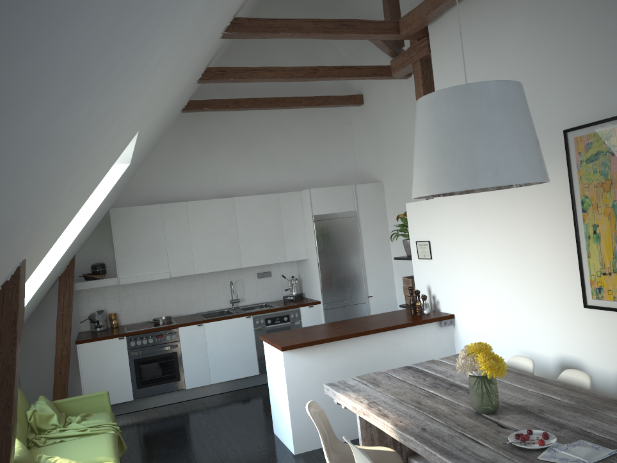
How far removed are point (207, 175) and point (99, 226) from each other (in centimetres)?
150

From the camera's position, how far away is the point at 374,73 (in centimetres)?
649

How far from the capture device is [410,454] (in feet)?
12.7

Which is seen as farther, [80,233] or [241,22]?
[80,233]

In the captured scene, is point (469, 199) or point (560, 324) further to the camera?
point (469, 199)

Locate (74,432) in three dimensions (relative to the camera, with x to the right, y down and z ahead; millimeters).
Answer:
(-1843, 1584, 4486)

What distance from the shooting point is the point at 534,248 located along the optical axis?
4.14 meters

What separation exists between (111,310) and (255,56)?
3.89 meters

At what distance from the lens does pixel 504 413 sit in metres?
2.94

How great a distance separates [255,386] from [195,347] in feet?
3.00

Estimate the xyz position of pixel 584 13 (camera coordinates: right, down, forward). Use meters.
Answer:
(1.71, -1.35, 3.51)

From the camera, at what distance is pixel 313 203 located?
7276 mm

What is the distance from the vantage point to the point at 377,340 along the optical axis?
16.4 ft

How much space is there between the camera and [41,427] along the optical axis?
4547mm

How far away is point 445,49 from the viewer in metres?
4.91

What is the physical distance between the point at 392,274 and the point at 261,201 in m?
2.01

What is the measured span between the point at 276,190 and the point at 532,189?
4.34 m

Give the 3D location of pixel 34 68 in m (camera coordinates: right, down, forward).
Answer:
(-0.46, -0.27, 0.96)

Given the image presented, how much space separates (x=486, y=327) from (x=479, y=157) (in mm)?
2526

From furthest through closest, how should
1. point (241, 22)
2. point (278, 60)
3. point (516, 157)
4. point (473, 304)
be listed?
1. point (278, 60)
2. point (473, 304)
3. point (241, 22)
4. point (516, 157)

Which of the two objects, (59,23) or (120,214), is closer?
(59,23)

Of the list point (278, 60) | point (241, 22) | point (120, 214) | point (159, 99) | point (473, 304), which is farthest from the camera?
point (278, 60)

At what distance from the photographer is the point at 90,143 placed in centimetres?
208
